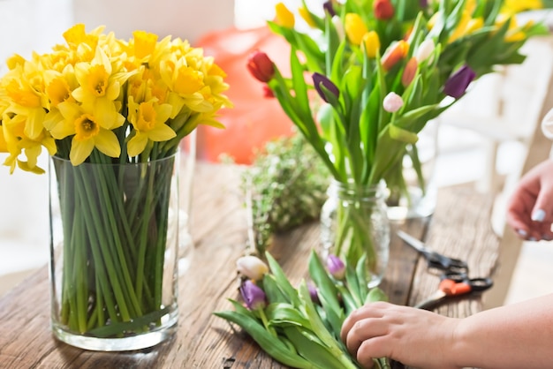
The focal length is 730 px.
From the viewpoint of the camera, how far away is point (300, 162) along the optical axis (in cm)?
143

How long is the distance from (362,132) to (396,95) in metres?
0.14

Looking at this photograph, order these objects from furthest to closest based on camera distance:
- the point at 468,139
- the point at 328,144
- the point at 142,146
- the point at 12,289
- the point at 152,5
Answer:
the point at 468,139
the point at 152,5
the point at 328,144
the point at 12,289
the point at 142,146

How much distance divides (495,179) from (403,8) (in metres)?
1.56

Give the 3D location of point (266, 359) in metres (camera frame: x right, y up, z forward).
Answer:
(-0.01, -0.21, 0.88)

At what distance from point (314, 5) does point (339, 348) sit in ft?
7.55

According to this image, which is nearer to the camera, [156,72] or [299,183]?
[156,72]

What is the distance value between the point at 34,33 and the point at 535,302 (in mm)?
1387

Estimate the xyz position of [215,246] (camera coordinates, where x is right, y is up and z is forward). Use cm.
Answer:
(-10, -11, 124)

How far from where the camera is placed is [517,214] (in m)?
1.16

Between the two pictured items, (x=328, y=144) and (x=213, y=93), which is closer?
(x=213, y=93)

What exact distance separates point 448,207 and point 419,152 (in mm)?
149

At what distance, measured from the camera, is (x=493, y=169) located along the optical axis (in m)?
2.69

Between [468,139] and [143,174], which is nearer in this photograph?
[143,174]

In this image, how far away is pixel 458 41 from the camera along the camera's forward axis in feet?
4.03

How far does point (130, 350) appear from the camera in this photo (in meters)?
0.88

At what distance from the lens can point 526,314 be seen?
78 cm

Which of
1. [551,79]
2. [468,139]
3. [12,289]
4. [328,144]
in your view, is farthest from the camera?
[468,139]

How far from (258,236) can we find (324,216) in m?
0.12

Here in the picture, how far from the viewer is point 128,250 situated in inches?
33.5

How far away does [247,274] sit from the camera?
39.9 inches

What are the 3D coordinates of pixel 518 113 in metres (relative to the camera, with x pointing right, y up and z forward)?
(1.12, 0.33, 3.41)

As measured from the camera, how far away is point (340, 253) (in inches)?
45.4
